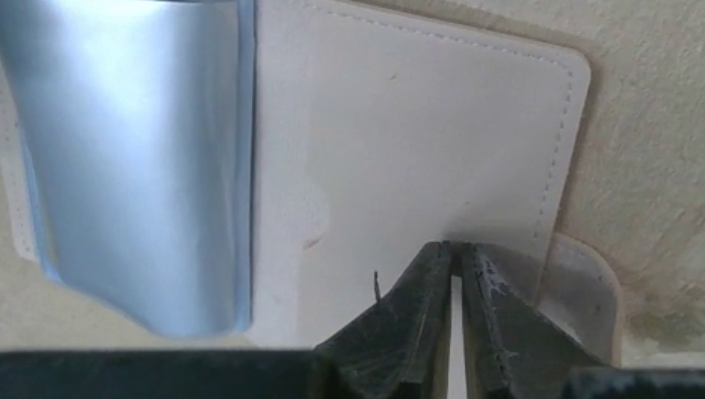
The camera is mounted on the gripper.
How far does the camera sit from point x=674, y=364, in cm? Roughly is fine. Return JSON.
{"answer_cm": 15}
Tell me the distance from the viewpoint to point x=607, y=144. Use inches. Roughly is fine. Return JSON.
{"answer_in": 5}
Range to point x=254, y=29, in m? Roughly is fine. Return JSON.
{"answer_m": 0.15}
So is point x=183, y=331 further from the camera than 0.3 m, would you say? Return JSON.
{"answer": false}
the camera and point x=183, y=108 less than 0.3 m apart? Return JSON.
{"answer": true}
